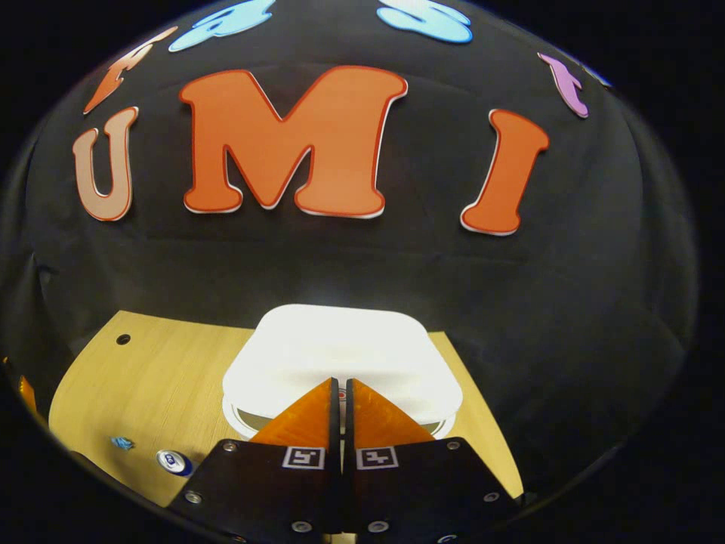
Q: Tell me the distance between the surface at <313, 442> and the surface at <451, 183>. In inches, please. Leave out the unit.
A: 15.5
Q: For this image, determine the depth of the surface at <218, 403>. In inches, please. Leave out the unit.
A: 13.4
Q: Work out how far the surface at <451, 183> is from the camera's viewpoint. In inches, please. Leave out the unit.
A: 13.5
